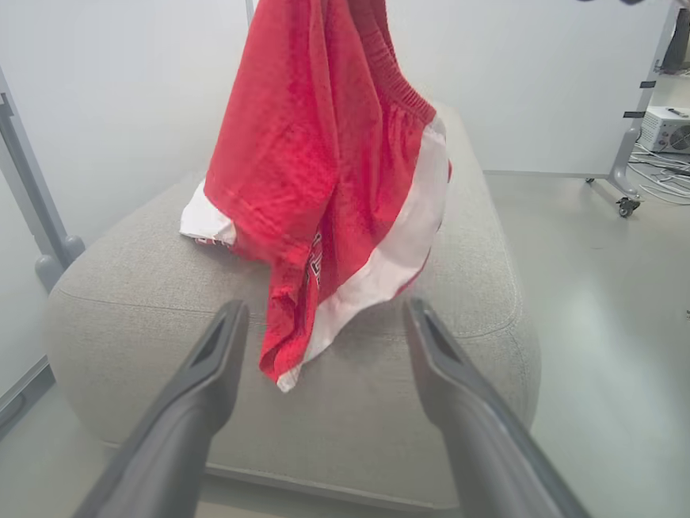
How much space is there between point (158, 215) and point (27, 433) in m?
0.460

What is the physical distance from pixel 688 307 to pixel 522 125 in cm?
69.2

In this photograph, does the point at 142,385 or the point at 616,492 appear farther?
the point at 616,492

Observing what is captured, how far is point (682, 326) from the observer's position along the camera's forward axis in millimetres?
803

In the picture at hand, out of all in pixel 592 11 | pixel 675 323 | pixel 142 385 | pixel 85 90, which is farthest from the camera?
pixel 592 11

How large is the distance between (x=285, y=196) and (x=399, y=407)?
21.4cm

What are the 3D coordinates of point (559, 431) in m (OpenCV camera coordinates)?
(0.332, 0.267, 0.611)

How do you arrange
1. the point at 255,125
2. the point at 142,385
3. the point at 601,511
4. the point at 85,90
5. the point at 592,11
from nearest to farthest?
1. the point at 255,125
2. the point at 142,385
3. the point at 601,511
4. the point at 85,90
5. the point at 592,11

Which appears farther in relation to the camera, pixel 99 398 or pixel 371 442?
pixel 99 398

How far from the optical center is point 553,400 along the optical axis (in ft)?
2.159

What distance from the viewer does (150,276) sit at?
0.404 metres

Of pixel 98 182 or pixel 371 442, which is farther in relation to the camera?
pixel 98 182

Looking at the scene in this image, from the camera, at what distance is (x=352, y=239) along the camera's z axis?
0.285m

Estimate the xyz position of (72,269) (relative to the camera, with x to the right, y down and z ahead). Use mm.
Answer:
(-322, 12, 444)

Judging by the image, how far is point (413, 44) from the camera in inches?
46.77

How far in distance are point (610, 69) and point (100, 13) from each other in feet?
4.295

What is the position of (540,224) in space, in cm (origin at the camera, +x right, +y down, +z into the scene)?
(56.7, -9.9, 114.7)

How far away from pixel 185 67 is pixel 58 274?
2.148 feet

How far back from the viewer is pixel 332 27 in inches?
9.31

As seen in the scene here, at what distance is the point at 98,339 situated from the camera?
0.394 meters

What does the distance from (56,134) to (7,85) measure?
0.111 metres

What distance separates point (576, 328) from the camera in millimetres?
797

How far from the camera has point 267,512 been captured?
52.1 centimetres
